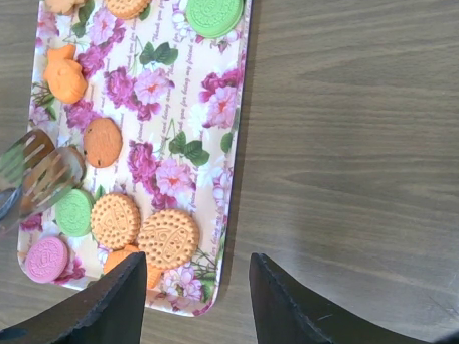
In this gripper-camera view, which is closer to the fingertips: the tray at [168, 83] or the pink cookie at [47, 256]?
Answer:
The tray.
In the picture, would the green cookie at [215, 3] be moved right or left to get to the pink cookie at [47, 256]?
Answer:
Left.
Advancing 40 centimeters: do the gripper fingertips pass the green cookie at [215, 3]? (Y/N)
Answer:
Y.
